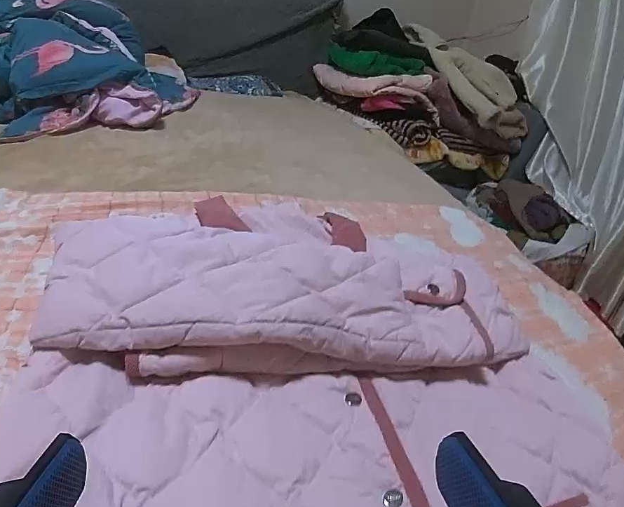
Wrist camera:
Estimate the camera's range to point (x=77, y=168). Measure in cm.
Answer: approximately 74.0 centimetres
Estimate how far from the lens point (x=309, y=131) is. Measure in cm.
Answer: approximately 131.2 centimetres
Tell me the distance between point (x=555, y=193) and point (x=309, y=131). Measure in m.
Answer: approximately 1.118 metres
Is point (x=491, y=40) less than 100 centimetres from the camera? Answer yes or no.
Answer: no
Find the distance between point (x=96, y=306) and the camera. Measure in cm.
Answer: approximately 30.8 centimetres
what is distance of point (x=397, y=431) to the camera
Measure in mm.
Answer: approximately 317 millimetres
